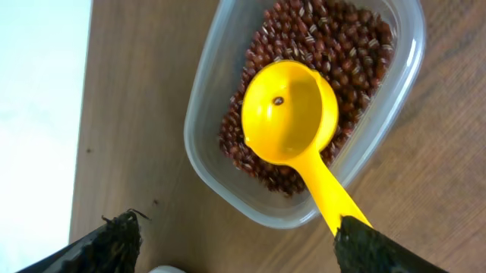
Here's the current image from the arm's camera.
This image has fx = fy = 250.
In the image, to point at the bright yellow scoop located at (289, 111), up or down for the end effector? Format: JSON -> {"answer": "up"}
